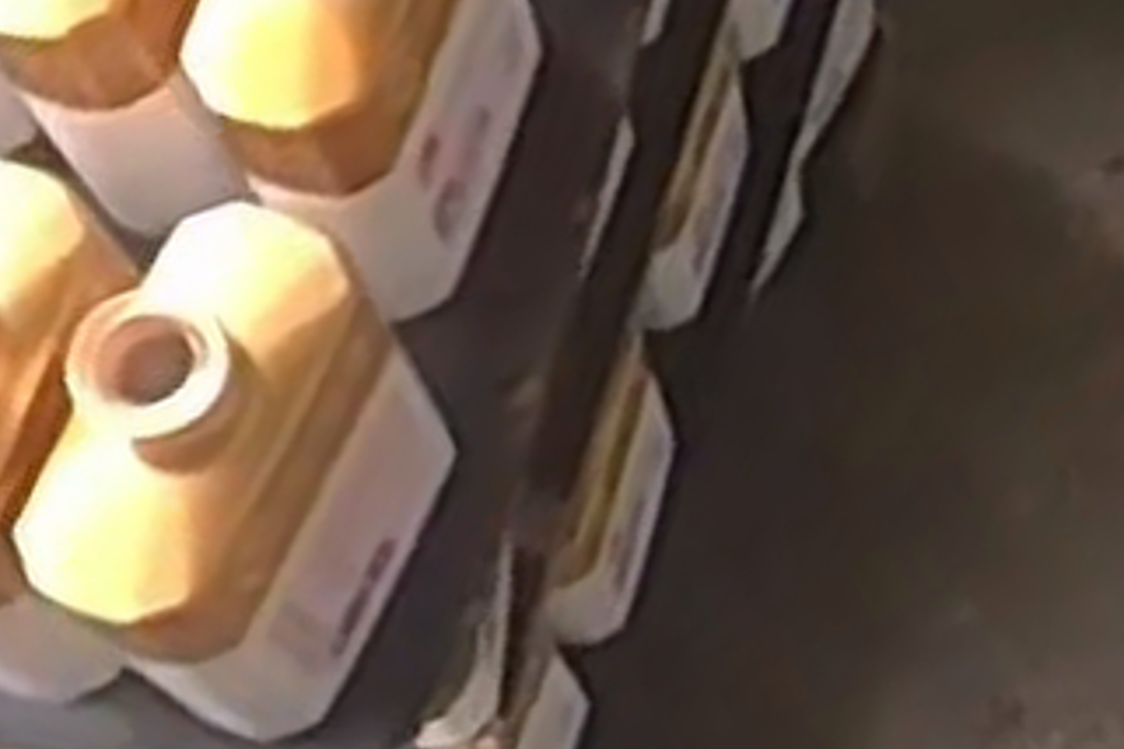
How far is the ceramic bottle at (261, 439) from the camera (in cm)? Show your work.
Opposite edges: (340, 249), (129, 669)
Actual span ~ 13.0 cm
Apparent span = sqrt((340 - 129)**2 + (669 - 249)**2) = 470 px
Focal length ~ 2490 px
Distance = focal length * actual span / apparent span = 2490 * 13.0 / 470 = 68.9 cm
